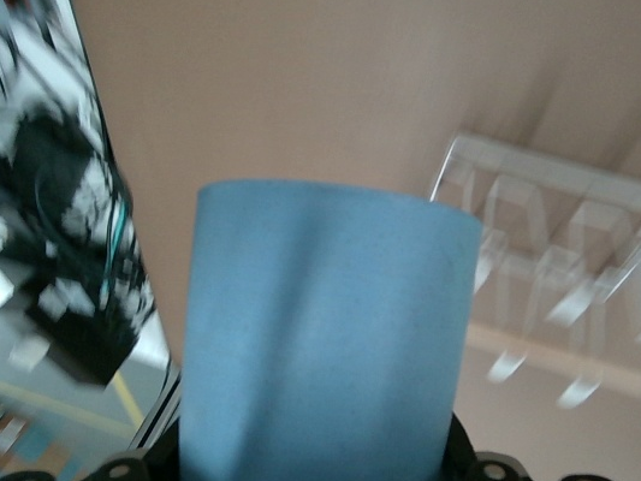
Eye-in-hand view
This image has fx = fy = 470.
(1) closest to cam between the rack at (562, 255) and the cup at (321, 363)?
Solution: the cup
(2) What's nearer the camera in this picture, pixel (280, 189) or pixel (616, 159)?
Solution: pixel (280, 189)
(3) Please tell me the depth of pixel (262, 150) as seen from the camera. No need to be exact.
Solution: about 54cm
